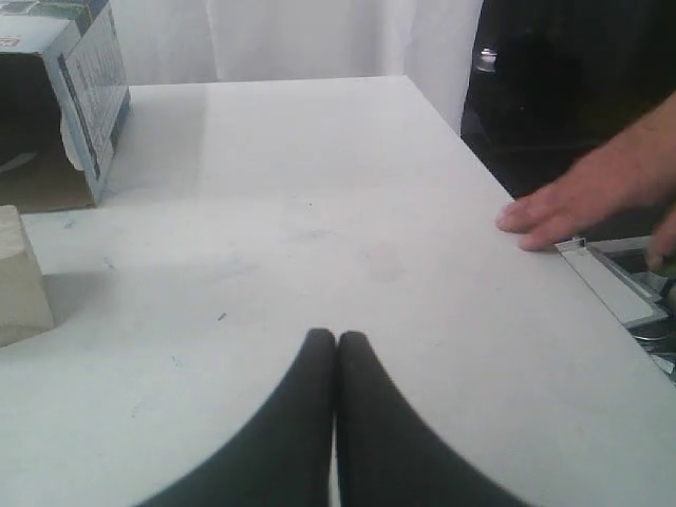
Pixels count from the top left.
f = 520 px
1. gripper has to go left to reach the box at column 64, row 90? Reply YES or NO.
YES
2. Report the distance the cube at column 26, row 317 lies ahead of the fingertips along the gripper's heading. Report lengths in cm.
18.4 centimetres.
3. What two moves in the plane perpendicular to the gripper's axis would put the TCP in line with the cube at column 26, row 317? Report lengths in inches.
In the tool frame, pointing the fingers straight at the cube at column 26, row 317 calls for a shift of 7.4 inches to the left and 3.5 inches down.
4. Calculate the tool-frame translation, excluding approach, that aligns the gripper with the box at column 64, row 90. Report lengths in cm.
To center the box at column 64, row 90 on the tool axis, the gripper moves 20.1 centimetres to the left and 3.3 centimetres up.
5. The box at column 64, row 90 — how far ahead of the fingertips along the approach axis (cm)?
30.9 centimetres along the approach axis.
